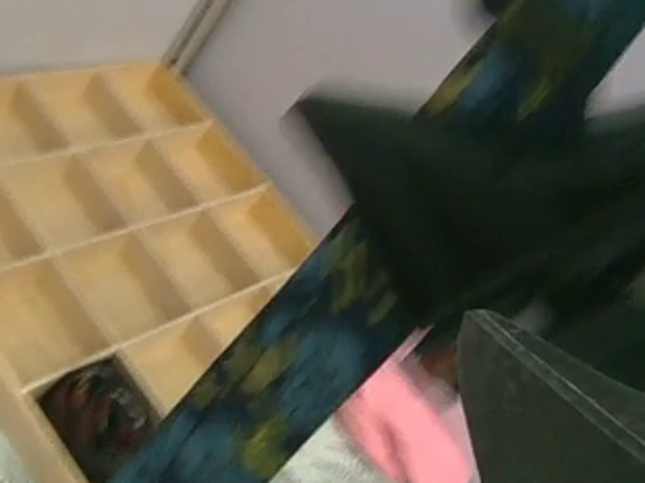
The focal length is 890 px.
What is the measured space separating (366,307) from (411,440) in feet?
2.264

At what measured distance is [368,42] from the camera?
38.80 inches

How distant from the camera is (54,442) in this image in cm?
67.9

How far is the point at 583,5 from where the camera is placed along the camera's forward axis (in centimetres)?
21.6

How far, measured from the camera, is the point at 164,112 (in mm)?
1073

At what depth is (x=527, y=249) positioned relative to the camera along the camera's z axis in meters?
0.239

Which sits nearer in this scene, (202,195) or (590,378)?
(590,378)

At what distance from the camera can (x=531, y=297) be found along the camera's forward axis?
0.235m

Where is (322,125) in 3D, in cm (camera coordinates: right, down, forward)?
(-0.1, -3.6, 27.4)

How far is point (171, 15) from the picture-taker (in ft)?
3.473

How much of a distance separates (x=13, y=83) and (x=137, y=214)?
0.196 metres

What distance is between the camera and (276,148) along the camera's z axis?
42.84 inches

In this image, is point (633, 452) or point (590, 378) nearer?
point (633, 452)

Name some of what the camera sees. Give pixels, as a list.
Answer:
- dark rolled tie (102, 417)

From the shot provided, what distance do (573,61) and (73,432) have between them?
55.6cm

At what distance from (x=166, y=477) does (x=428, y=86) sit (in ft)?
2.286

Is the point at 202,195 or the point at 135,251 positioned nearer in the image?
the point at 135,251

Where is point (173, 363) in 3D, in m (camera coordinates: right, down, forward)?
(-0.147, 0.119, 0.862)
